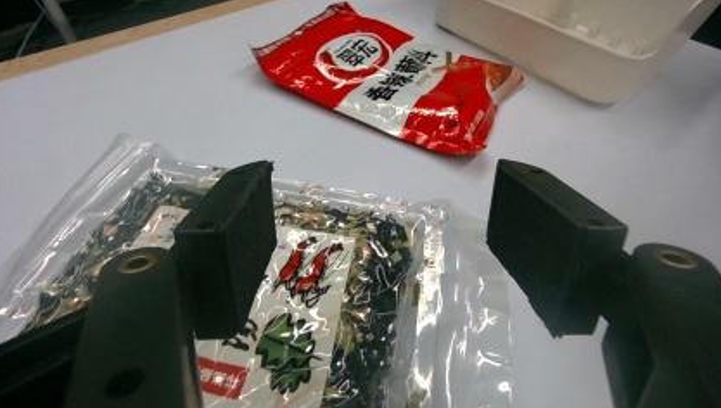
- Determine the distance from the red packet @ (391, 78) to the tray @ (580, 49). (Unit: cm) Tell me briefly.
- Somewhere around 16.0 cm.
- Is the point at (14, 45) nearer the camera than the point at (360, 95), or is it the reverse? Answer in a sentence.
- The point at (360, 95) is in front.
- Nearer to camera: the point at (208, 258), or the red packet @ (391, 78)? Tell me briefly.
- The point at (208, 258), I think.
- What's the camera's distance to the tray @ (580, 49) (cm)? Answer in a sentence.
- The tray @ (580, 49) sits about 31.4 cm away.
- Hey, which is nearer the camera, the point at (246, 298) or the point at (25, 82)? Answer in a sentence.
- The point at (246, 298) is closest.
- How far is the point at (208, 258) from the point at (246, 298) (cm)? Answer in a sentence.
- That's roughly 1.6 cm.
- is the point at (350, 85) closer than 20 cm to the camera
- nope
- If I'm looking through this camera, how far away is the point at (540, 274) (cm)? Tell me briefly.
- Looks like 8.8 cm.
